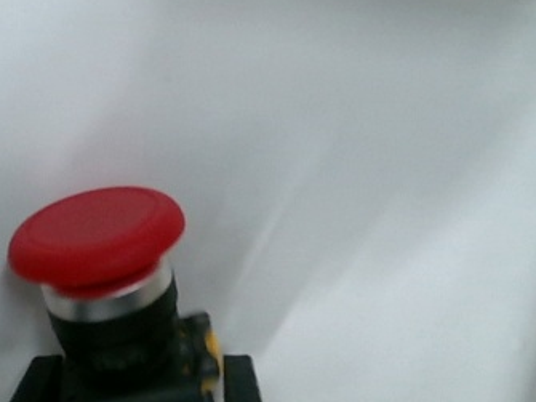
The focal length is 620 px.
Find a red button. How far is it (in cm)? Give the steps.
Location: (100, 239)
Edges: (15, 269), (182, 213)
Apparent span = √((182 - 15)² + (269 - 213)²) = 176 px
Actual span ≈ 3.8 cm
Distance from the camera = focal length · actual span / apparent span = 620 · 3.8 / 176 = 13.4 cm
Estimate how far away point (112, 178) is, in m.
0.152
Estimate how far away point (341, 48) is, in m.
0.156
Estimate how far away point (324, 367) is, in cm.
17.8
